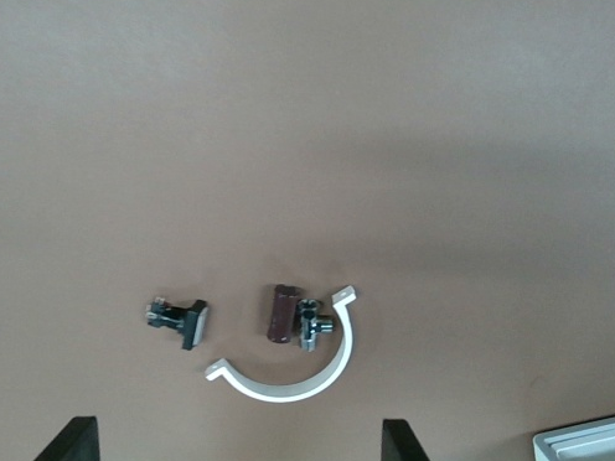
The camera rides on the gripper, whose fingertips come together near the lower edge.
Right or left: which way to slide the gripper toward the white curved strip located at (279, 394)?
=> My answer: right.
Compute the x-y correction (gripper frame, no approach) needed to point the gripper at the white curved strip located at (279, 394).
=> Move 1 inch to the right and 5 inches down.
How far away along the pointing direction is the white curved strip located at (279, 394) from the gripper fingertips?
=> Estimated 16 inches.
